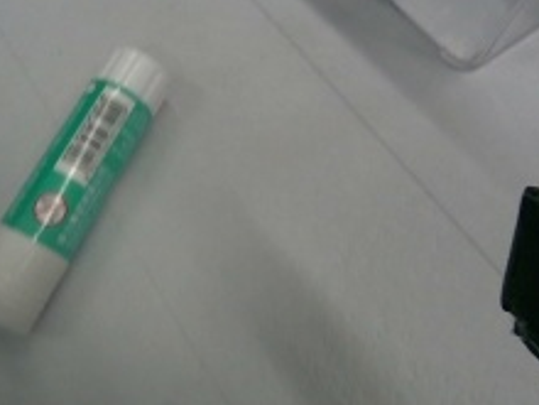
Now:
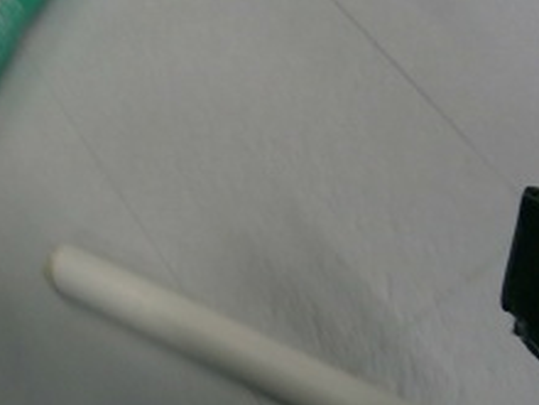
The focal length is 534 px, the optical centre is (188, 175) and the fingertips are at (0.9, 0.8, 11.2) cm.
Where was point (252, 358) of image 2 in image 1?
out of view
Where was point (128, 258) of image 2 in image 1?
out of view
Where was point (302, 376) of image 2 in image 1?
out of view
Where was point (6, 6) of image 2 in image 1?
[97, 177]
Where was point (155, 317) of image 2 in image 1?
out of view
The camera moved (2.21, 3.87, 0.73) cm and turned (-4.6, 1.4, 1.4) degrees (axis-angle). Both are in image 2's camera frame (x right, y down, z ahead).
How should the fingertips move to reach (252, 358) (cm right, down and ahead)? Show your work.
In image 1: out of view, so can't triangulate
Depth: about 13.1 cm
Right of the camera = (x - centre x) * depth / focal length = (252 - 188) * 13.1 / 534 = 1.6 cm
Down from the camera = (y - centre y) * depth / focal length = (358 - 175) * 13.1 / 534 = 4.5 cm
From the fingertips = (right, down, depth) - fingertips = (1.6, 4.5, 13.1) - (0.9, 0.8, 11.2) = (0.7, 3.7, 1.9) cm
Would closing now pinch that exact spot? no
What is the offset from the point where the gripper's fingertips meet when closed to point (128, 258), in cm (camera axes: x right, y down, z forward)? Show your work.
In image 1: out of view, so can't triangulate
Depth: about 15.2 cm
Right of the camera = (x - centre x) * depth / focal length = (128 - 188) * 15.2 / 534 = -1.7 cm
Down from the camera = (y - centre y) * depth / focal length = (258 - 175) * 15.2 / 534 = 2.4 cm
From the fingertips = (right, down, depth) - fingertips = (-1.7, 2.4, 15.2) - (0.9, 0.8, 11.2) = (-2.6, 1.6, 4.0) cm
Would closing now pinch that exact spot? no
